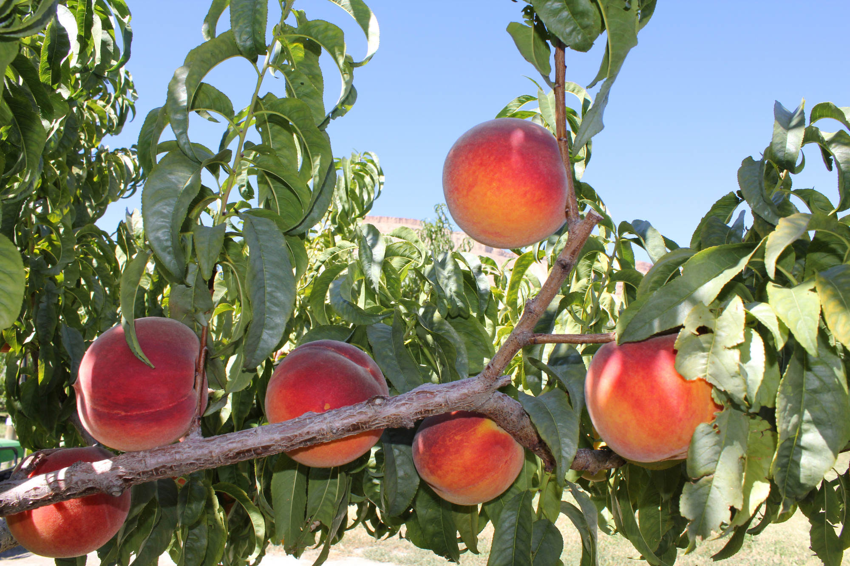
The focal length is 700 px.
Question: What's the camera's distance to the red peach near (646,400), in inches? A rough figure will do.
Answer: 16

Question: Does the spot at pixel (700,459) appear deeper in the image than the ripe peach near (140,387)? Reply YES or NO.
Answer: NO.

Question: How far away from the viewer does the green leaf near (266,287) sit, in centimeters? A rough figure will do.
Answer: 40

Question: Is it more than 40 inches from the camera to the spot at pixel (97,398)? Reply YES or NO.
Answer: NO.

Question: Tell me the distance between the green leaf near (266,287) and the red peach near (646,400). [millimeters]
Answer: 231

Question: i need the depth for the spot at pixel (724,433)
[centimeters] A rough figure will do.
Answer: 38

